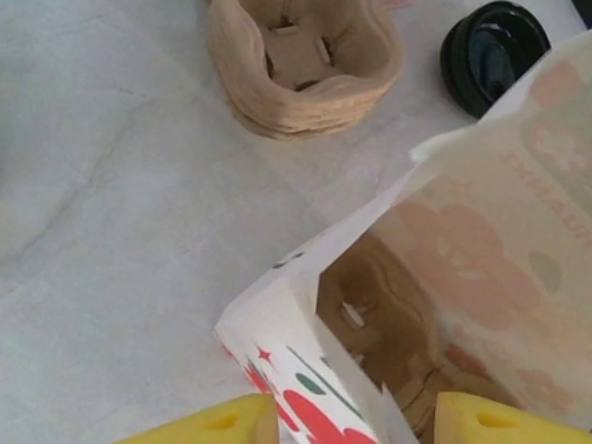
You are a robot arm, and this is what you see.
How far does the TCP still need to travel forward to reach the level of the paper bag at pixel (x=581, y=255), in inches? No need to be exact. 5
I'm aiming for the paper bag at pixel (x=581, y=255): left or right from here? right
